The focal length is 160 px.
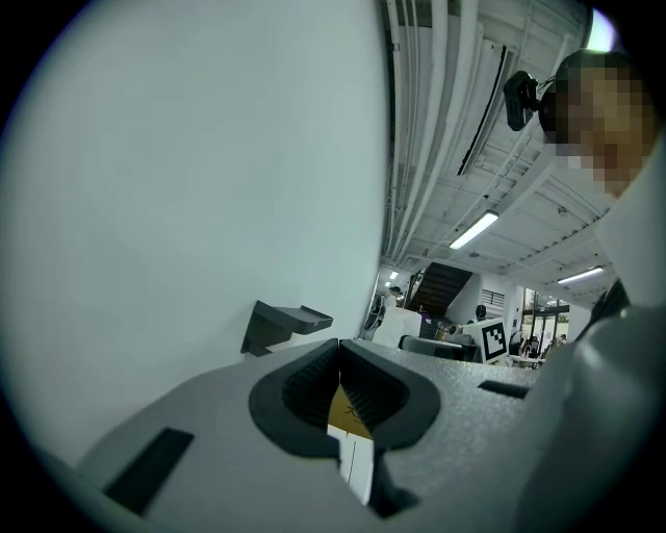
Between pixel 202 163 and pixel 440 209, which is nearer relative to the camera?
pixel 202 163

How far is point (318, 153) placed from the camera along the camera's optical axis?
294mm

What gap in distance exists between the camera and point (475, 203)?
151.9cm

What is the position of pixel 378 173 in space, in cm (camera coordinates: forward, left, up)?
(102.4, -31.9, 67.0)

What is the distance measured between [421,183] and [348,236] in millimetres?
1602

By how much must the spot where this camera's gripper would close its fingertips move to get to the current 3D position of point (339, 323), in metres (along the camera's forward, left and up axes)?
(0.856, -0.027, -0.316)

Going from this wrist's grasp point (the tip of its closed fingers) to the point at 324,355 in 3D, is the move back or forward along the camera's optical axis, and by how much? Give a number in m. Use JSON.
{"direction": "back", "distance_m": 0.021}

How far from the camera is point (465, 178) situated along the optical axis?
1475mm

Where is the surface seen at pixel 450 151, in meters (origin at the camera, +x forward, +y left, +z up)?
(1.049, -1.055, 1.040)

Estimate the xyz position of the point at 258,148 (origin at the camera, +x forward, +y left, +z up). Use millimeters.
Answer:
(164, 98, 152)

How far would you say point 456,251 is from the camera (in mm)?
2940

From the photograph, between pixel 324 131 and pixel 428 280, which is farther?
pixel 428 280

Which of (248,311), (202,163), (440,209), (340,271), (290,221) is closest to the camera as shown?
(202,163)

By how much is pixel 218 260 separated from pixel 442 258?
4.39 meters

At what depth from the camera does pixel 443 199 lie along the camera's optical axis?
77.41 inches

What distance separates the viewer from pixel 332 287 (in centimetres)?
63.3

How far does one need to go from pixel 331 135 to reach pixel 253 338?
1.534 feet

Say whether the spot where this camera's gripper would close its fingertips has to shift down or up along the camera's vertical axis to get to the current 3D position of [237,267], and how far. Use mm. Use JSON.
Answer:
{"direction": "up", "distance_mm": 51}

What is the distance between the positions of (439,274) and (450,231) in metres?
1.83

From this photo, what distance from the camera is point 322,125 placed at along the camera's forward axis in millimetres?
269

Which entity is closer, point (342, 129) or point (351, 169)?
point (342, 129)

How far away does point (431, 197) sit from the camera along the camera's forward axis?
6.670ft

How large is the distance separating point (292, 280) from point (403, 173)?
1830 millimetres

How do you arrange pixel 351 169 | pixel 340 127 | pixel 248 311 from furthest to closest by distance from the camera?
pixel 351 169
pixel 340 127
pixel 248 311

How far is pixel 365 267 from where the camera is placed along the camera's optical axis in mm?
1515

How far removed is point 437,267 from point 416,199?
8.750 ft

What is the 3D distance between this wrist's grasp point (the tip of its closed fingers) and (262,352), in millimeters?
192
